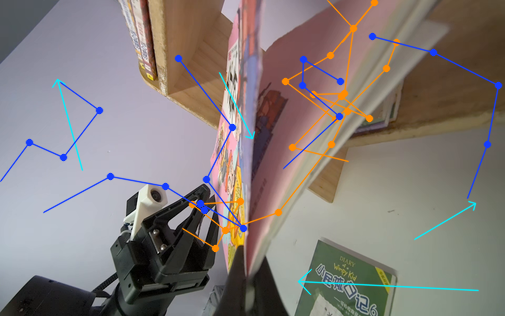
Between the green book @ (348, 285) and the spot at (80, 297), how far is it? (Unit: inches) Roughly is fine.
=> 15
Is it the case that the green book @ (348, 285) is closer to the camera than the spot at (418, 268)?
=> No
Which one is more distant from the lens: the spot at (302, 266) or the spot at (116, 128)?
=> spot at (116, 128)
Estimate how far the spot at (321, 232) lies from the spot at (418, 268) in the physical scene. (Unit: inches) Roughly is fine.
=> 7
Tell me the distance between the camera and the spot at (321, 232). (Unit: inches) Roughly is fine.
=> 16
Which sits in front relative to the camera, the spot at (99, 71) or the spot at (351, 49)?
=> spot at (351, 49)
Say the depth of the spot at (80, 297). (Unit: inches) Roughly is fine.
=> 7
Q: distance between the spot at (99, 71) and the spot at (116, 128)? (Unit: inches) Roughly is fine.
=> 8
